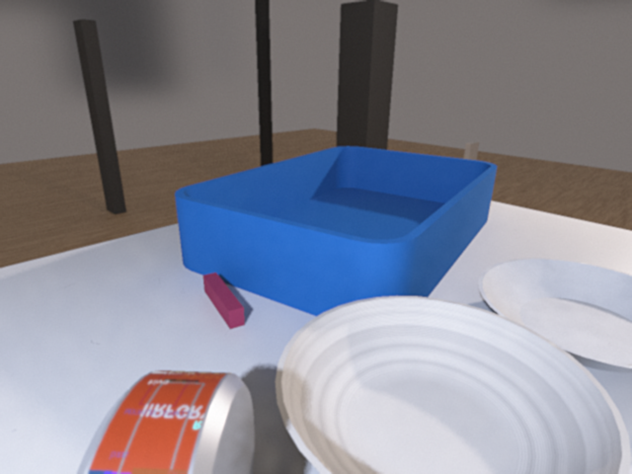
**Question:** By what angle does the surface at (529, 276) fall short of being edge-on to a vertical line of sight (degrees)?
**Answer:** 52 deg

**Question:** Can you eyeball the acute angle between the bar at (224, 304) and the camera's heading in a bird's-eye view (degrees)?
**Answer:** 31 deg

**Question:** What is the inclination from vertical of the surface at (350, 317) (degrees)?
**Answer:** 30 deg

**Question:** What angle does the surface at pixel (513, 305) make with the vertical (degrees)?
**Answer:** 62 deg

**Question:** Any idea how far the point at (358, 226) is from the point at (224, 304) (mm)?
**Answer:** 225 mm

